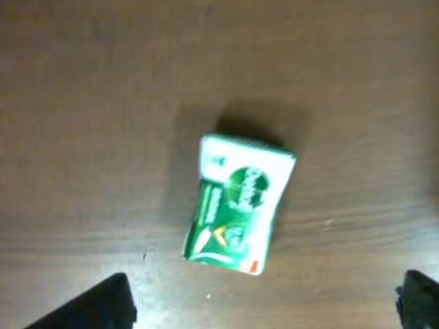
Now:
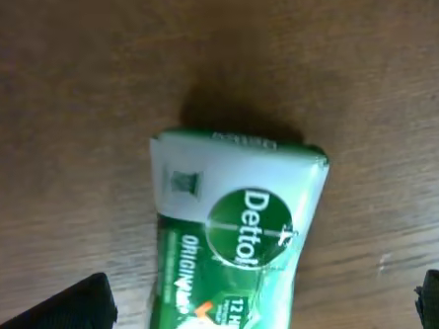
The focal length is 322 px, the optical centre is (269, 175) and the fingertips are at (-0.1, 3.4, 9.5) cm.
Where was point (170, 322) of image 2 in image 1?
[199, 237]
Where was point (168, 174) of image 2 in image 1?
[209, 156]
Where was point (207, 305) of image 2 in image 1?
[221, 229]
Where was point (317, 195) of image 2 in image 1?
[286, 174]
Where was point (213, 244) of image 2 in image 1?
[228, 194]
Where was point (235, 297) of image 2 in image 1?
[237, 226]
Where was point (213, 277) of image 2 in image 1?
[227, 213]
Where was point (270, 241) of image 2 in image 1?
[259, 195]
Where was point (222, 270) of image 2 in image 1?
[232, 209]
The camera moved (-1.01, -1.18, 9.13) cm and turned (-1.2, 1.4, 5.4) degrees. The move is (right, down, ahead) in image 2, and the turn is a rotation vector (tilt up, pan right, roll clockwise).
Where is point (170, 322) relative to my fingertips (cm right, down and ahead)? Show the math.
In image 1: (199, 237)
Lens distortion: small
Without the rotation = (199, 237) rotated by (1.2, -1.4, -5.4) degrees = (197, 237)
Disparity in y = 237 - 322 = -85 px
Pixels from centre = 237 - 175 = 62 px
Depth = (focal length * move down - pixels from centre * move ahead) / disparity = (322 * (-1.18) - 62 * 9.13) / (-85) = (-379.96 - 566.06) / (-85) = -946.02 / (-85) = 11.1 cm
Right of the camera = (x - centre x) * depth / focal length = (170 - 269) * 11.1 / 322 = -3.4 cm
Down from the camera = (y - centre y) * depth / focal length = (322 - 175) * 11.1 / 322 = 5.1 cm
Offset = (right, down, depth) - fingertips = (-3.4, 5.1, 11.1) - (-0.1, 3.4, 9.5) = (-3.3, 1.7, 1.6) cm
Between the fingers? no
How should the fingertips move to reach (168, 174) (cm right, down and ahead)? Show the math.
In image 1: (209, 156)
Lens distortion: small
Without the rotation = (209, 156) rotated by (1.2, -1.4, -5.4) degrees = (199, 155)
Disparity in x = 199 - 168 = 31 px
Pixels from centre = 199 - 269 = -70 px
Depth = (focal length * move right - pixels from centre * move ahead) / disparity = (322 * (-1.01) - (-70) * 9.13) / 31 = (-325.22 - (-639.1)) / 31 = 313.88 / 31 = 10.1 cm
Right of the camera = (x - centre x) * depth / focal length = (168 - 269) * 10.1 / 322 = -3.2 cm
Down from the camera = (y - centre y) * depth / focal length = (174 - 175) * 10.1 / 322 = 0.0 cm
Offset = (right, down, depth) - fingertips = (-3.2, 0.0, 10.1) - (-0.1, 3.4, 9.5) = (-3.1, -3.4, 0.6) cm
Between the fingers? no
